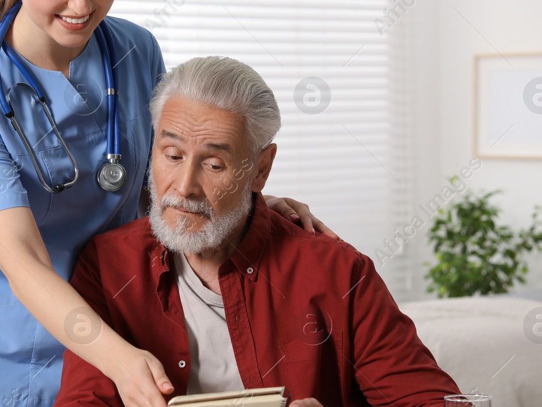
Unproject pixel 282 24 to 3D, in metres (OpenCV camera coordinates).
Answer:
(0.06, -1.00, 5.09)

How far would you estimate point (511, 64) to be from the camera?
5.33 metres

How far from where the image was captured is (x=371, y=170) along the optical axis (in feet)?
17.9

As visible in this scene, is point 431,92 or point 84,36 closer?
point 84,36

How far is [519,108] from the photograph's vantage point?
528 centimetres

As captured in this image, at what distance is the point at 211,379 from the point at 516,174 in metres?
3.98

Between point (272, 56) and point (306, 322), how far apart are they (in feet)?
11.3

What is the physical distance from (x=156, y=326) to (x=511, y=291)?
12.6ft

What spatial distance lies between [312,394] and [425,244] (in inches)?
159

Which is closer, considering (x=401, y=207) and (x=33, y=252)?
(x=33, y=252)

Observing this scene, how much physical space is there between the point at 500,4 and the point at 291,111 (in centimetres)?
142

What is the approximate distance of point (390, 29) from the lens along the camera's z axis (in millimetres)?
5566

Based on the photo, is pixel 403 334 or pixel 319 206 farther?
pixel 319 206

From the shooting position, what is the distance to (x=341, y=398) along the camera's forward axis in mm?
1737

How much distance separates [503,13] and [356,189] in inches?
52.3

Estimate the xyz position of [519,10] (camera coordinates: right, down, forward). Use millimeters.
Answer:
(1415, -1102, 5317)

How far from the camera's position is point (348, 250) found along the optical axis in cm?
181

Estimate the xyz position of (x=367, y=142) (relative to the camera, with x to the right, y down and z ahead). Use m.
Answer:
(0.57, -0.36, 5.45)

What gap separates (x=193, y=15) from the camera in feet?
15.5

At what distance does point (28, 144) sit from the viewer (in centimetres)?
174

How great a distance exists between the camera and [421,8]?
5721 mm
